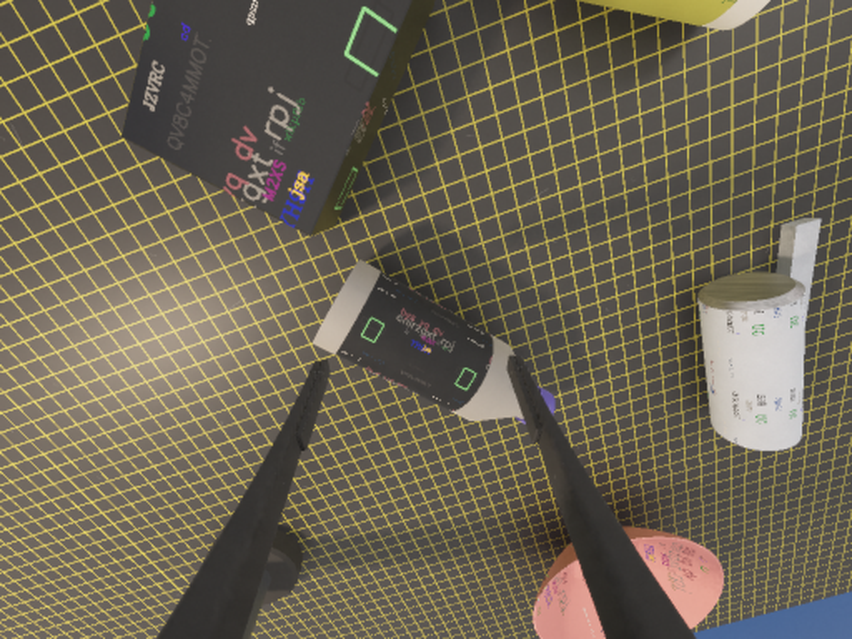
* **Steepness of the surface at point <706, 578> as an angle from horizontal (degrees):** 51
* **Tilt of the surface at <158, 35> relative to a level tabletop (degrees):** 0
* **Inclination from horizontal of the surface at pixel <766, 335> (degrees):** 26
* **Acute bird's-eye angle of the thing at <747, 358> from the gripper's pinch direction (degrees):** 68
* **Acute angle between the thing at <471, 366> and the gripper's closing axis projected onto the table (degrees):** 32
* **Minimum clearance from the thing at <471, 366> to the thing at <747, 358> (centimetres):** 12.3
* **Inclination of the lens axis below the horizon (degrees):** 69
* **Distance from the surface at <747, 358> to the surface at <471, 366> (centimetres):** 19.7
